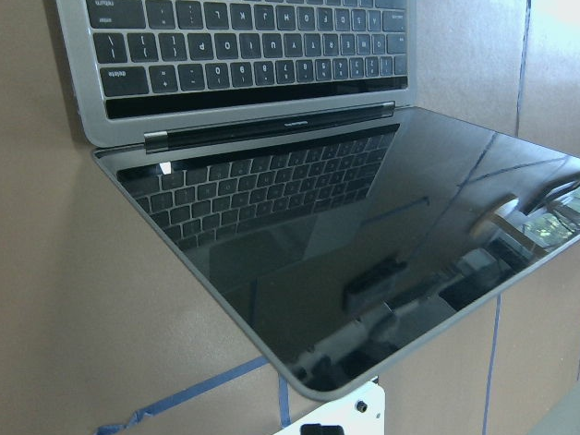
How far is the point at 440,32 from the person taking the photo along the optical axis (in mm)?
438

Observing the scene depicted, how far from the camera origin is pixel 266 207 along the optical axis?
8.63 inches

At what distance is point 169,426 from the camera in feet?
1.078

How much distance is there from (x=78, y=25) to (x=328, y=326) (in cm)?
21.2

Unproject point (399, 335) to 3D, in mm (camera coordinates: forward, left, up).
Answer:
(148, -38, -41)

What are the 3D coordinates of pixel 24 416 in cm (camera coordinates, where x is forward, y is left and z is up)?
(26.4, 16.4, -12.4)

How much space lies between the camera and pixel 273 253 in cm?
18.4

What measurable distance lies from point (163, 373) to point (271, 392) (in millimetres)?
111

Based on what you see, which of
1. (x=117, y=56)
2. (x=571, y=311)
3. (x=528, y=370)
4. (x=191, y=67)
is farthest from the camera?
(x=571, y=311)

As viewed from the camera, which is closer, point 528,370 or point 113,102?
point 113,102

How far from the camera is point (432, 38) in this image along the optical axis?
1.420ft

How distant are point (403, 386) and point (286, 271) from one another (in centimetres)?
41.4

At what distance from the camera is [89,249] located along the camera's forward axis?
0.886ft

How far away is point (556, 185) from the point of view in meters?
0.254

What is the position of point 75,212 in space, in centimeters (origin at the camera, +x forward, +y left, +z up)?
(26.1, 13.0, 0.3)

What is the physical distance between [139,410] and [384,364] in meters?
0.241

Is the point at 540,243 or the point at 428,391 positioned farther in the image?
the point at 428,391

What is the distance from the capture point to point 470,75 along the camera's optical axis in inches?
19.11

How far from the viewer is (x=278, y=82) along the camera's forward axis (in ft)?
1.052

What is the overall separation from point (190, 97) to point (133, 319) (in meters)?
0.155

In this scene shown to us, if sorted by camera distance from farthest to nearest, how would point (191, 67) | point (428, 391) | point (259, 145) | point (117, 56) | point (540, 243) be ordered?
point (428, 391) > point (259, 145) > point (191, 67) > point (117, 56) > point (540, 243)

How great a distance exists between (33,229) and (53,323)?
0.061 metres
